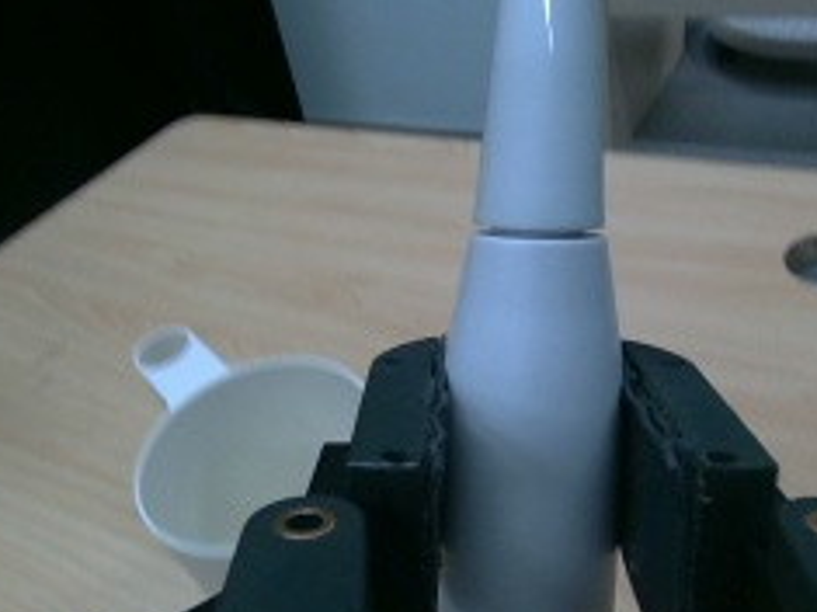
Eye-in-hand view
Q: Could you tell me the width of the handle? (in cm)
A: 2.3
